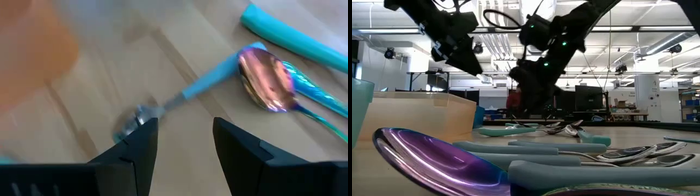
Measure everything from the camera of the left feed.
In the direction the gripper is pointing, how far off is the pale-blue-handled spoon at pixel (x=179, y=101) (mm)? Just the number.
55
